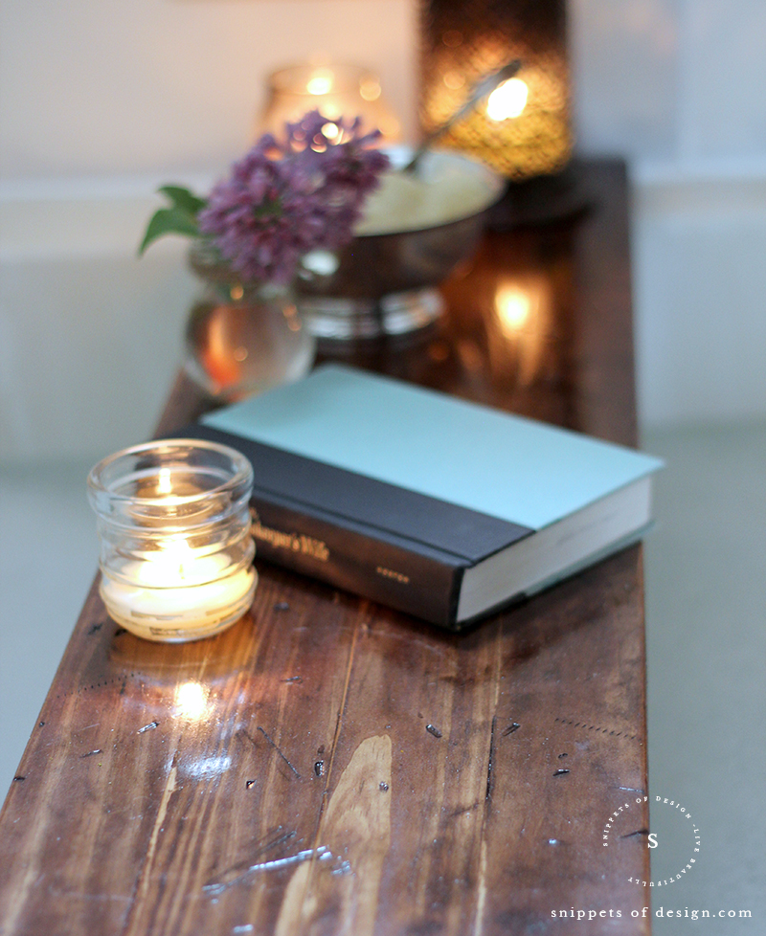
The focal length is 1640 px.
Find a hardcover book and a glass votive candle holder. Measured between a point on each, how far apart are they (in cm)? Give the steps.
Hardcover book: at (429, 491), depth ≈ 74.4 cm
Glass votive candle holder: at (174, 537), depth ≈ 69.0 cm
Offset across the image ≈ 11.0 cm
Depth offset = 74.4 − 69.0 = 5.4 cm
Distance = √(offset across the image² + depth offset²) = √(11.0² + 5.4²) = 12.3 cm
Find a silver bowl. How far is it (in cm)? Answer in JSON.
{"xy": [399, 259], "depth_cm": 95.6}
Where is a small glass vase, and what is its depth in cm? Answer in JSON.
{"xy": [242, 332], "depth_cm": 88.4}
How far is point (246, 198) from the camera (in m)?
0.827
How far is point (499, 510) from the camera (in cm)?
72.5
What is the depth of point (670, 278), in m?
1.323
